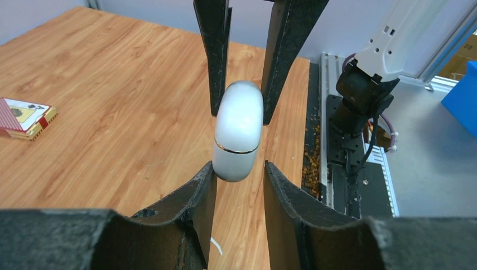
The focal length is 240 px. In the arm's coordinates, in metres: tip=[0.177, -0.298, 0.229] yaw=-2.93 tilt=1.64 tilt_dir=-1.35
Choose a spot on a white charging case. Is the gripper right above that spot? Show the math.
White charging case: at (239, 124)
Where the gripper would land: (240, 165)
Offset right in the picture ≈ -0.005 m
Offset up in the picture ≈ -0.011 m (measured in the arm's xy plane; from this camera angle, the point appears above the landing spot)
Picture right, in the arm's axes = (cos(yaw), sin(yaw)) = (cos(-2.93), sin(-2.93)) = (-0.978, -0.210)
Picture up, in the arm's axes = (-sin(yaw), cos(yaw)) = (0.210, -0.978)
Move = offset right · picture right + offset up · picture up = -0.005 · (-0.978, -0.210) + (-0.011) · (0.210, -0.978) = (0.003, 0.012) m
Target = tip + move = (0.177, -0.298) + (0.003, 0.012) = (0.180, -0.286) m
Length of the move = √(0.003² + 0.012²) = 0.012 m
Lined up (within 0.02 m)? 0.012 < 0.02, so yes
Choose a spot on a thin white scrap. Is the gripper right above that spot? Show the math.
Thin white scrap: at (216, 244)
Where the gripper would land: (240, 165)
Offset right in the picture ≈ -0.011 m
Offset up in the picture ≈ 0.028 m (measured in the arm's xy plane; from this camera angle, the point appears below the landing spot)
Picture right, in the arm's axes = (cos(yaw), sin(yaw)) = (cos(-2.93), sin(-2.93)) = (-0.978, -0.210)
Picture up, in the arm's axes = (-sin(yaw), cos(yaw)) = (0.210, -0.978)
Move = offset right · picture right + offset up · picture up = -0.011 · (-0.978, -0.210) + 0.028 · (0.210, -0.978) = (0.017, -0.025) m
Target = tip + move = (0.177, -0.298) + (0.017, -0.025) = (0.194, -0.323) m
Length of the move = √(0.017² + (-0.025)²) = 0.030 m
Lined up (within 0.02 m)? 0.030 ≥ 0.02, so no
